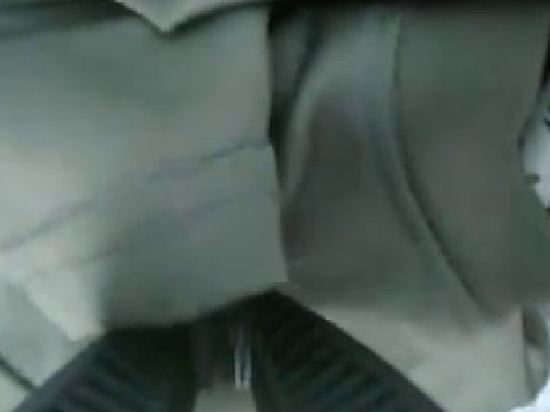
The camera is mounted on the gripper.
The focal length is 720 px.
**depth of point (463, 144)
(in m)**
Point (463, 144) sits about 0.101 meters away.

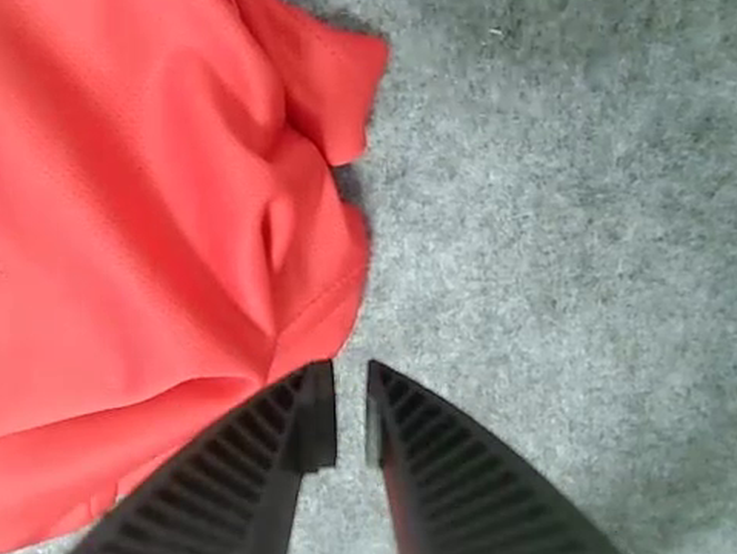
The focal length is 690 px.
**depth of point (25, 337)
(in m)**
Point (25, 337) sits about 0.168 meters away.

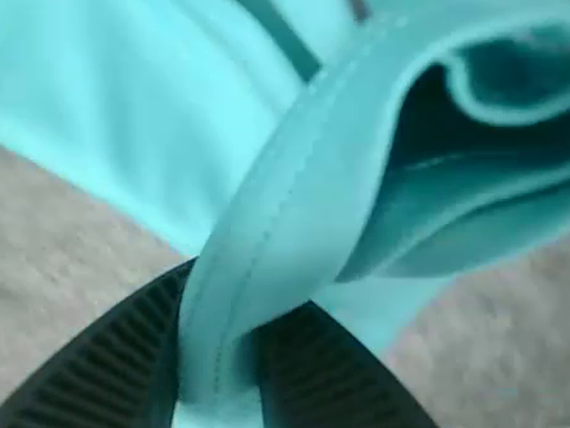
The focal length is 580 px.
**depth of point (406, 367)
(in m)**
Point (406, 367) sits about 0.229 meters away.

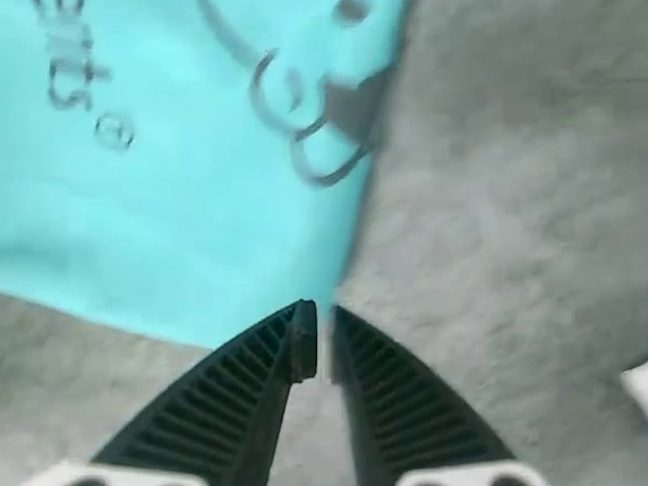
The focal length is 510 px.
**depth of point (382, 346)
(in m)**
Point (382, 346) sits about 0.112 meters away.

